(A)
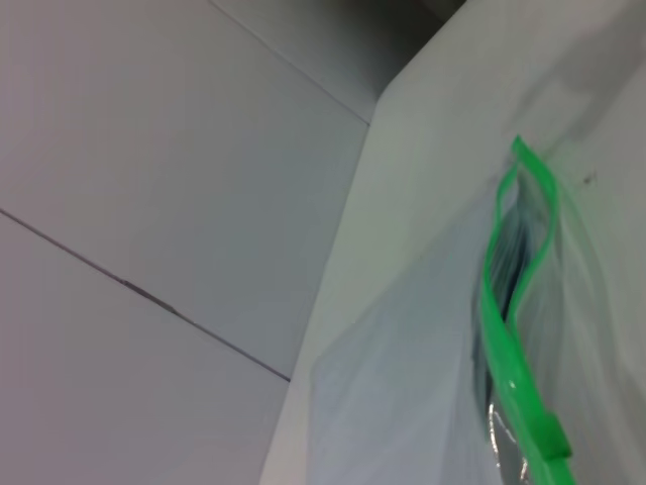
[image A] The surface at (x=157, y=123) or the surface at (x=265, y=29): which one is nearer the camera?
The surface at (x=157, y=123).
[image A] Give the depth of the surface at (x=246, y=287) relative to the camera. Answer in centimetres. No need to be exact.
56cm.
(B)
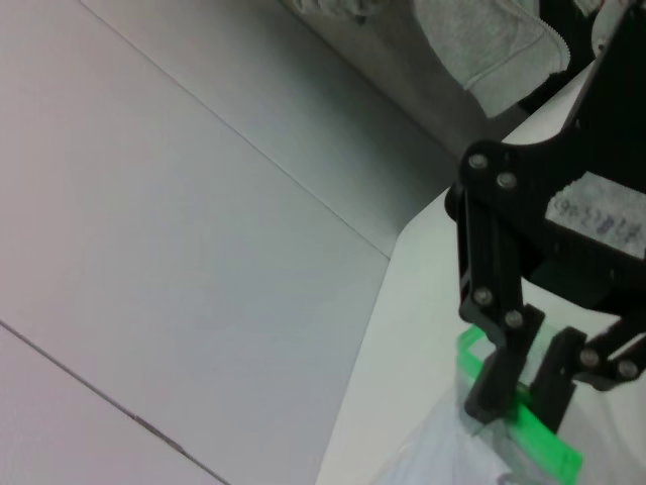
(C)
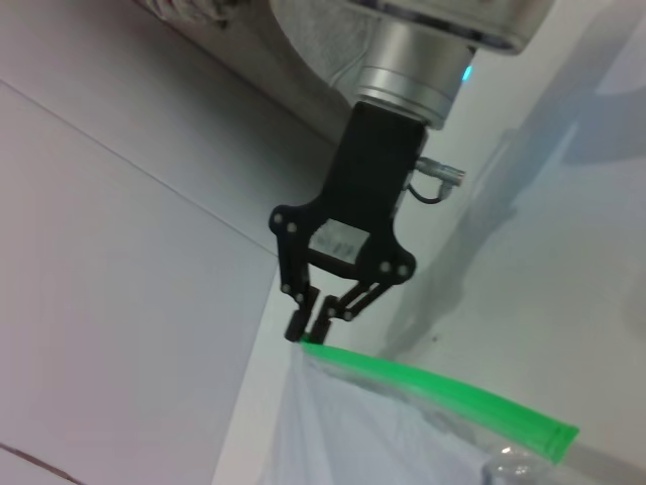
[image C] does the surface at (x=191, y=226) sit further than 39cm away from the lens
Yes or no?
Yes.
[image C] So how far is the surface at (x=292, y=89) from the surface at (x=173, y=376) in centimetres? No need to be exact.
65cm.
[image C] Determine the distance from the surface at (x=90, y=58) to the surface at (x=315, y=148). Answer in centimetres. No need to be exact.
40cm.
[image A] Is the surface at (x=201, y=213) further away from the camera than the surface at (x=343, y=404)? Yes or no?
Yes.
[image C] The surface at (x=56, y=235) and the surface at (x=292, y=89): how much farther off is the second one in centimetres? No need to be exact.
47cm.
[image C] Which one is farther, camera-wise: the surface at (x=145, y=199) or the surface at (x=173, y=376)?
The surface at (x=145, y=199).
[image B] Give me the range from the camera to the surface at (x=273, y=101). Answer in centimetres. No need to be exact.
85cm.
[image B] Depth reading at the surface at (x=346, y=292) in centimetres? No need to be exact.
72cm.
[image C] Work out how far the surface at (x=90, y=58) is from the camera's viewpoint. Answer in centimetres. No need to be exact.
85cm.
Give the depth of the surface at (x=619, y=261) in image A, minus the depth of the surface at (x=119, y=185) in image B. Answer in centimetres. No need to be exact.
-32cm.
